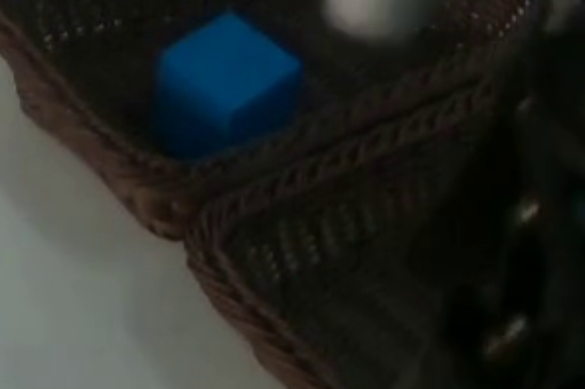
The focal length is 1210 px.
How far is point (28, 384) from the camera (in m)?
0.54
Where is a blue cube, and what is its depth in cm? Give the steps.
Position in the image: (230, 85)
Opposite edges: (155, 107), (291, 57)
Apparent size = sqrt((291 - 155)**2 + (107 - 57)**2) = 145 px
True size ~ 6.9 cm
Distance from the camera = focal length * true size / apparent size = 1210 * 6.9 / 145 = 57.6 cm
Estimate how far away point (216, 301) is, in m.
0.50
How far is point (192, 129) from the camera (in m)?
0.59
